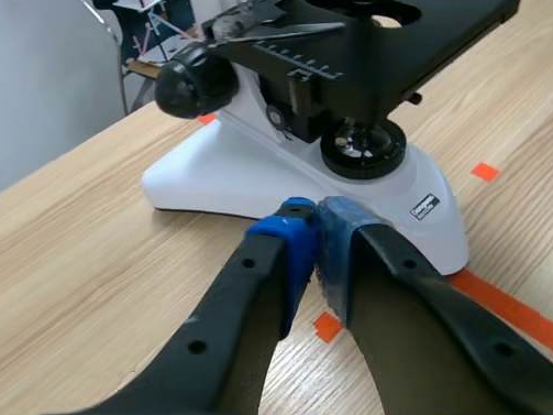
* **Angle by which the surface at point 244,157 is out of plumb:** 70°
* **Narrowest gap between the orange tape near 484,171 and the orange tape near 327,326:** 19.6 centimeters
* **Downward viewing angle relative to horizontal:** 47°
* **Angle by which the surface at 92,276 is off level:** 0°
